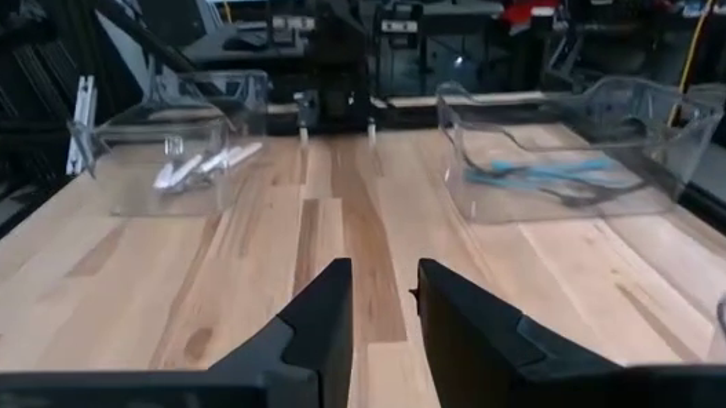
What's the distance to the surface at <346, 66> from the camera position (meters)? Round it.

Somewhere near 0.68 m.

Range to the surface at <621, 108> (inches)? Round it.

23 in or so.

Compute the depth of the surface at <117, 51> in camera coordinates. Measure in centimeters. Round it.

The camera is 66 cm from the surface at <117, 51>.

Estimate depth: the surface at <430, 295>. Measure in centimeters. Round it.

Approximately 9 cm.

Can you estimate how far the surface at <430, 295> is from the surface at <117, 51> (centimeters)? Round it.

That's roughly 73 cm.

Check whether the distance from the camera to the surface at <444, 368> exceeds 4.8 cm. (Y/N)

Y

